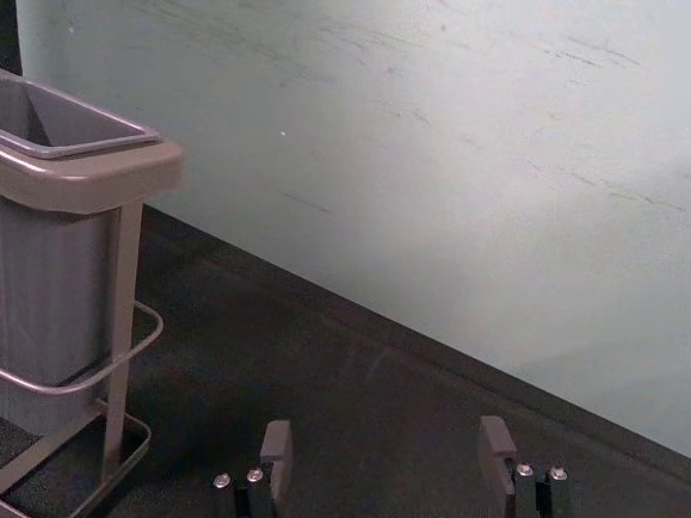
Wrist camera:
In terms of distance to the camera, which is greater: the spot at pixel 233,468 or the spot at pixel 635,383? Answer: spot at pixel 635,383
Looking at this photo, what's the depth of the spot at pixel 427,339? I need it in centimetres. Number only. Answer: 41.7
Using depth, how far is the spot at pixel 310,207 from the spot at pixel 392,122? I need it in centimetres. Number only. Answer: 18.3
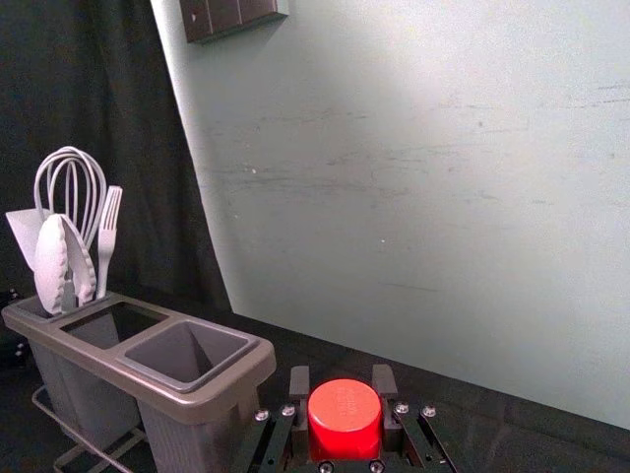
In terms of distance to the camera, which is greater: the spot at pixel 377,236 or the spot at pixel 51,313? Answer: spot at pixel 377,236
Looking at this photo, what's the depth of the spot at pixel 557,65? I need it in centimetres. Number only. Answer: 51.9
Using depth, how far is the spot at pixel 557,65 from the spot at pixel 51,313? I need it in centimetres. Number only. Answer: 63.7
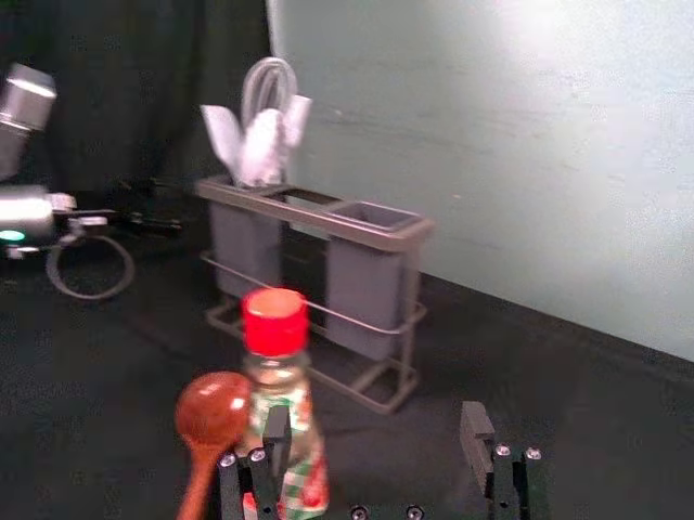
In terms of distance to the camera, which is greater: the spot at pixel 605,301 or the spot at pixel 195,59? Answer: spot at pixel 195,59
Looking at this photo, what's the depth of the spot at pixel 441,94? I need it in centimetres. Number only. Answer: 83.1
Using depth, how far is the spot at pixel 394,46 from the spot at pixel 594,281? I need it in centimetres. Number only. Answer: 59.6
